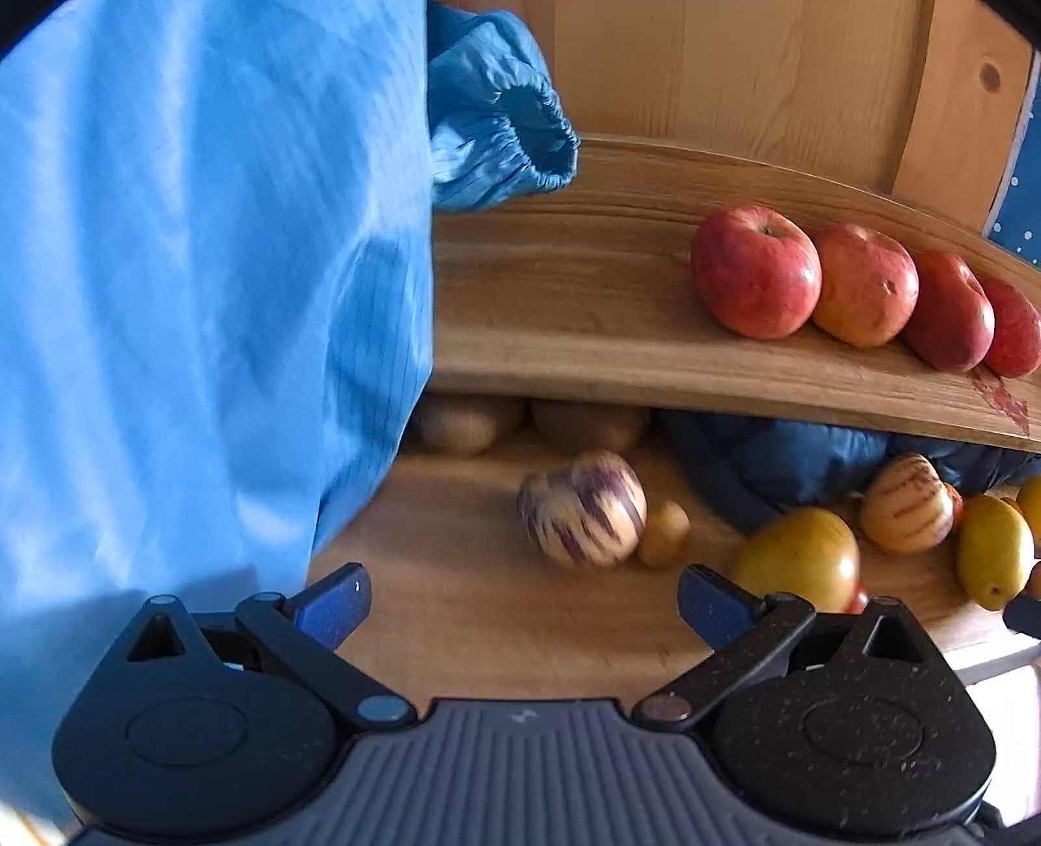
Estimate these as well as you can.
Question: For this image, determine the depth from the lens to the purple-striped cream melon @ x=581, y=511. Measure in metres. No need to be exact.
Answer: 0.19 m.

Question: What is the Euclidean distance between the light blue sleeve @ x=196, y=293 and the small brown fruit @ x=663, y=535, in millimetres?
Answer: 201 mm.

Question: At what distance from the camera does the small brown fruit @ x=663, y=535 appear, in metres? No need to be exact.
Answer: 0.21 m.

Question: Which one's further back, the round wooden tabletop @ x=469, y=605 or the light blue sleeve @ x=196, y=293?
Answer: The round wooden tabletop.

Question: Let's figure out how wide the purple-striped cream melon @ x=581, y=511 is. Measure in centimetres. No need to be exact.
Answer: 5 cm.

